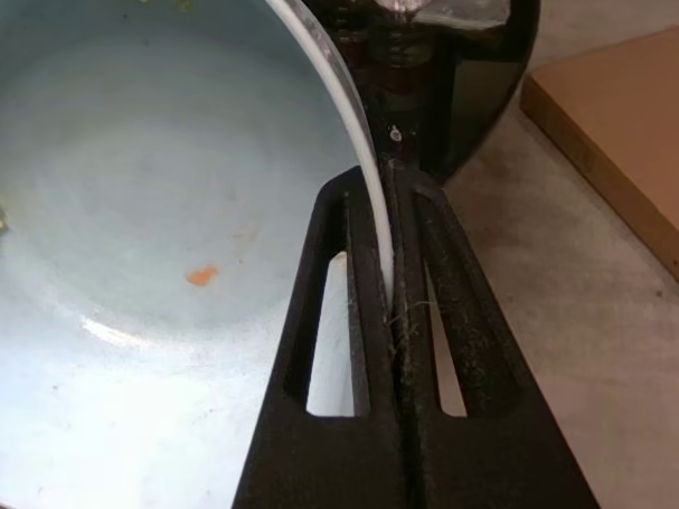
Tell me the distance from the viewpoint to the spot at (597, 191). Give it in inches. 42.8 in or so.
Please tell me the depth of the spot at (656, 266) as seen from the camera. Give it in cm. About 99.3 cm from the camera.
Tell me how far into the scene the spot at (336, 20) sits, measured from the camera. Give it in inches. Approximately 27.2 in.
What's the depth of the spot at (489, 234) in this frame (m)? 1.053 m or so.
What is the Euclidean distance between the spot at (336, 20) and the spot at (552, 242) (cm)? ~50.6 cm
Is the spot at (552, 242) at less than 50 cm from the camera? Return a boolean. false
